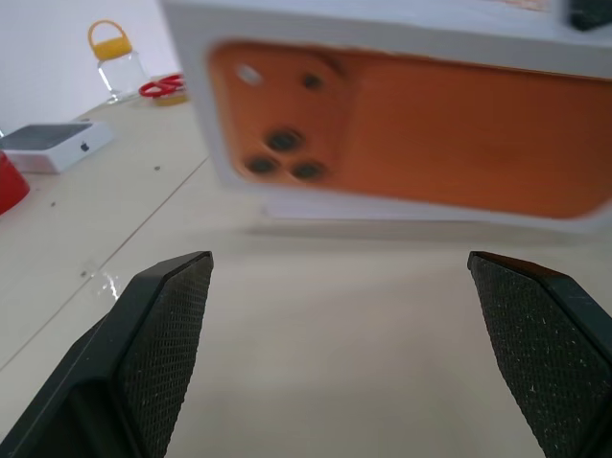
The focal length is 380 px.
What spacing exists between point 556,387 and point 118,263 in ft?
0.89

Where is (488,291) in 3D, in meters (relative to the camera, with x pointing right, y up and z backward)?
(0.044, -0.015, -0.092)

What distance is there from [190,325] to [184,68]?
11.0cm

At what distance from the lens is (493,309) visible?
90mm

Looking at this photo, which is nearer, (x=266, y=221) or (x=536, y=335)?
(x=536, y=335)

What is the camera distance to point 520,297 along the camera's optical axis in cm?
7.9

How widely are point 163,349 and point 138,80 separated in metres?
0.73

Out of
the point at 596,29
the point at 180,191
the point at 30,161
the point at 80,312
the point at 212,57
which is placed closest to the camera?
the point at 596,29

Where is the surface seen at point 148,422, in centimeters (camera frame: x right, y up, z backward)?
(-2.7, -3.3, -6.4)

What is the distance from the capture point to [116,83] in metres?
0.67

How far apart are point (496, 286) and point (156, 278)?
2.97 inches

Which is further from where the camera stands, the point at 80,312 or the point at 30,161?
the point at 30,161

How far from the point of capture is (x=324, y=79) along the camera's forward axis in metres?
0.14

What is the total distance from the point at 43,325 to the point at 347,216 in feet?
0.67

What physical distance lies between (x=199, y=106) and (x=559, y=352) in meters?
0.15

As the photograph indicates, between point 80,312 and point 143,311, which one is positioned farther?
point 80,312

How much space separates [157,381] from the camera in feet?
0.22

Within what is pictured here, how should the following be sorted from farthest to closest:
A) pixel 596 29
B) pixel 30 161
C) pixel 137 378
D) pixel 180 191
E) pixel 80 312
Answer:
1. pixel 30 161
2. pixel 180 191
3. pixel 80 312
4. pixel 596 29
5. pixel 137 378

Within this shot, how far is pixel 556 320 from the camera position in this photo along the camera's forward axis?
6.7cm

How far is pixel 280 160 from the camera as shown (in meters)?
0.18

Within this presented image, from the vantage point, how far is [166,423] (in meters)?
0.07

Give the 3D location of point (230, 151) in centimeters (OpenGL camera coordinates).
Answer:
(-3.6, 3.7, -18.3)

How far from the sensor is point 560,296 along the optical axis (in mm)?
69
